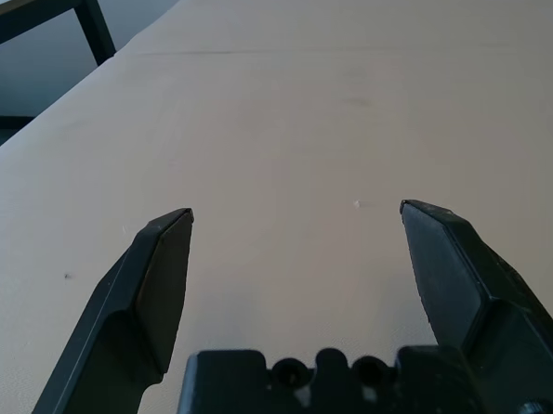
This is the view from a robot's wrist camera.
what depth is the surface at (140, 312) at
8.1 cm.
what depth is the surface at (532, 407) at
6.4 cm.
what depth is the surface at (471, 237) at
9.2 cm.
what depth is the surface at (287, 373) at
6.5 cm.
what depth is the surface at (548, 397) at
6.6 cm.
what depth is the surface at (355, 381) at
6.1 cm.
